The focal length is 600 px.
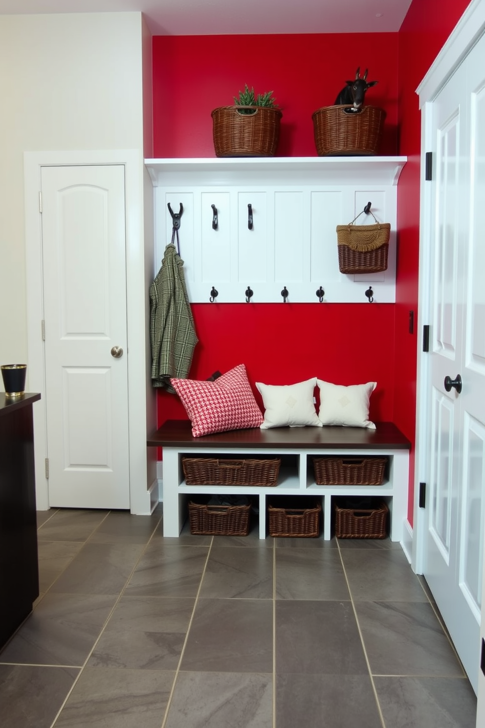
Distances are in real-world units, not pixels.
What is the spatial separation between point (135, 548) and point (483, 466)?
183 cm

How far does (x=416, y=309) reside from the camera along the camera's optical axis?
2.86 metres

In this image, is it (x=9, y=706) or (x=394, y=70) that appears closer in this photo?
(x=9, y=706)

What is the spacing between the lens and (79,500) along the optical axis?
349 cm

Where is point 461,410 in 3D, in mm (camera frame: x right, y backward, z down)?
(745, -2029, 159)

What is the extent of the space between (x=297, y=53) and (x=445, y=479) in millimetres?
2528

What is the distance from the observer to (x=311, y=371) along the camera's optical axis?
11.6 ft

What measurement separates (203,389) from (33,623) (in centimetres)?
139

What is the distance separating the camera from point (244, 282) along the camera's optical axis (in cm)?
351

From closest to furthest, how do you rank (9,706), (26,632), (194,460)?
(9,706)
(26,632)
(194,460)

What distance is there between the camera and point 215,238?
3502mm

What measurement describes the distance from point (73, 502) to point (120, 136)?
2095 mm

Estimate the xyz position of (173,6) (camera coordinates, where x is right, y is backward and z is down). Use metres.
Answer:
(-0.36, -3.10, -1.85)

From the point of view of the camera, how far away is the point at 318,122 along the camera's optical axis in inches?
123

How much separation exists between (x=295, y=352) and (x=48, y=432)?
1.52 metres

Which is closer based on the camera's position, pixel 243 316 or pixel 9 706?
pixel 9 706

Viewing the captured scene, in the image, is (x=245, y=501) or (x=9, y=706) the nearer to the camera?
(x=9, y=706)

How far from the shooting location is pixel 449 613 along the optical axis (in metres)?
2.15

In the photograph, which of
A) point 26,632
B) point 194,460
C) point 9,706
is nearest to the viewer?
point 9,706

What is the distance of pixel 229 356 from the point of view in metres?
3.59

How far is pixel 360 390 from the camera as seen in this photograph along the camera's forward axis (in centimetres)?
332

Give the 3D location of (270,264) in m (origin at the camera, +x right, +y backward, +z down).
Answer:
(0.16, -3.48, -0.58)

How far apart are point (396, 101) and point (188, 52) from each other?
1.22 m
